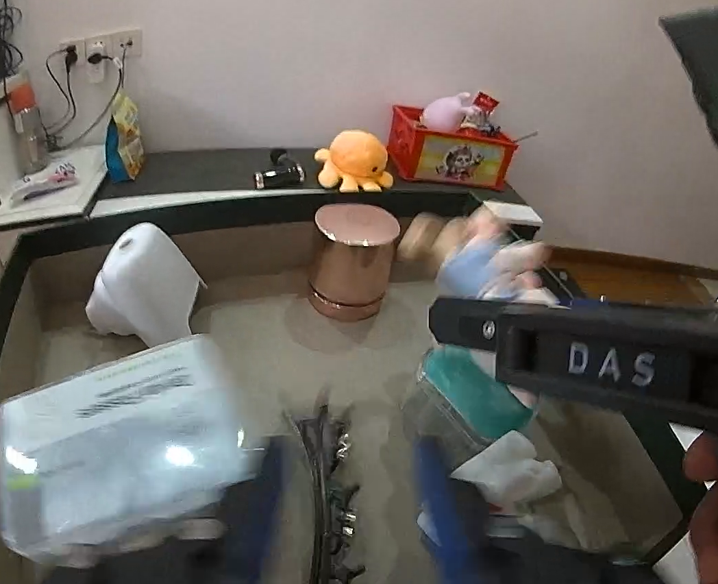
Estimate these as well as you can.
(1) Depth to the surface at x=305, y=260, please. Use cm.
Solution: Approximately 25.2 cm.
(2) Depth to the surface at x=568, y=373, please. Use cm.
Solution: Approximately 7.7 cm.
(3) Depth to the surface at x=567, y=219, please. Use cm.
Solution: Approximately 161.5 cm.
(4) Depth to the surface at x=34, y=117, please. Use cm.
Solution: Approximately 83.1 cm.
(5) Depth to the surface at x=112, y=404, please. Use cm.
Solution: Approximately 11.2 cm.
